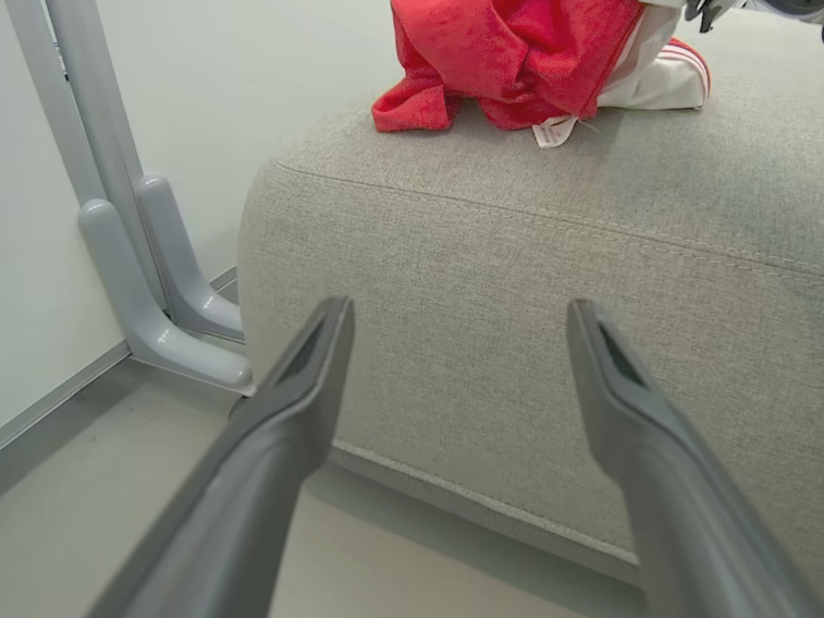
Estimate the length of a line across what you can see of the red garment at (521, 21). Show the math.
Physical span ≈ 13.8 cm
Edge pixels: (394, 21), (637, 21)
Span in the image = 637 - 394 = 243 px
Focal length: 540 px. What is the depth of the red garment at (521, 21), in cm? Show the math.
Depth = focal length × physical span / span in the image = 540 × 13.8 / 243 = 30.7 cm
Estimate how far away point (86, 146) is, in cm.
48.1
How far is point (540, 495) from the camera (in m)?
0.337
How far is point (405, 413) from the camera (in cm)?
35.0
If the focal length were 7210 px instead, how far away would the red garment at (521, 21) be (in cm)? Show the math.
Depth = focal length × physical span / span in the image = 7210 × 13.8 / 243 = 409.5 cm
